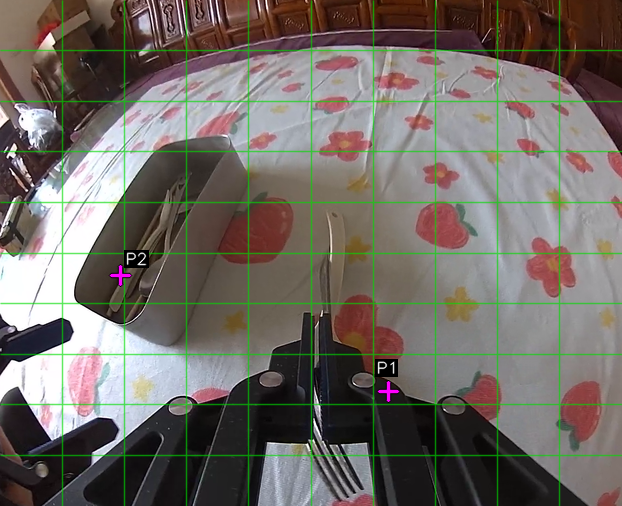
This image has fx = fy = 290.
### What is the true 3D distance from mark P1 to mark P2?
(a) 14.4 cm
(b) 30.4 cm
(b)

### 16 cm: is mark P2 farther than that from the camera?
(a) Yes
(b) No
(a)

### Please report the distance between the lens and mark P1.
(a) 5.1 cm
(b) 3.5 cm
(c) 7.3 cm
(c)

